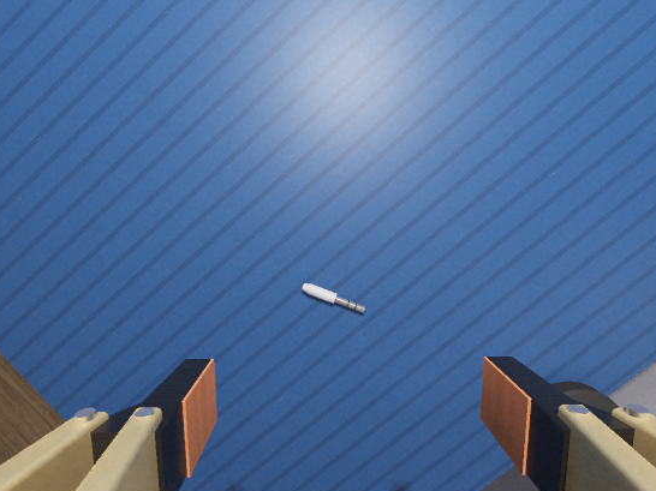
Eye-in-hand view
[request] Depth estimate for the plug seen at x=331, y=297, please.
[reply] 344 mm
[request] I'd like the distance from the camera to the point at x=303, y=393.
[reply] 361 mm
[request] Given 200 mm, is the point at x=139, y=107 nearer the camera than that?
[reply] no
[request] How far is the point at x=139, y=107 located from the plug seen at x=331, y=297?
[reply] 248 mm
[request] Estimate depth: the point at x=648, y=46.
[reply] 337 mm
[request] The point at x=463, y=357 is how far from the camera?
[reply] 357 mm
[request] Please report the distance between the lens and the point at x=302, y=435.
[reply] 364 mm
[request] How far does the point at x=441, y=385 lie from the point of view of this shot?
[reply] 359 mm
